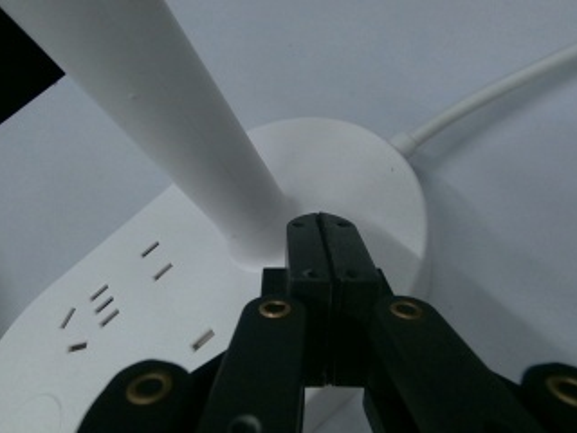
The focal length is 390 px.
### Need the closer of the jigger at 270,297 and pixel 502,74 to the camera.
Not in the image

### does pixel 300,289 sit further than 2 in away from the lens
Yep

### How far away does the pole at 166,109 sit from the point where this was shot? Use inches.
3.0 in

